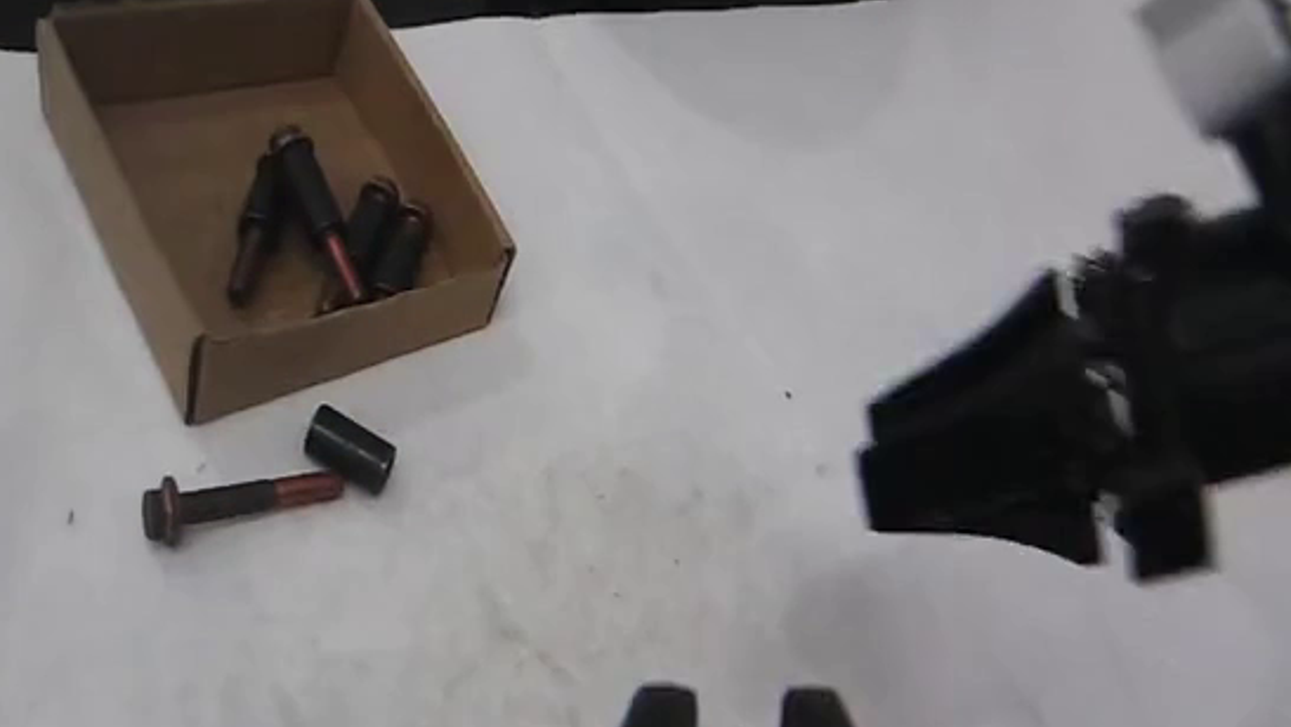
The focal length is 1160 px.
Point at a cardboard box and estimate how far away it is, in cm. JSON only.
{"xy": [164, 90], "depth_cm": 49.6}
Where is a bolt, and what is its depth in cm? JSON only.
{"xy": [168, 508], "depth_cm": 37.8}
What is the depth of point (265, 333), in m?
0.402
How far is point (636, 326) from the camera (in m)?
0.533
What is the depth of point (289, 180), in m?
0.469
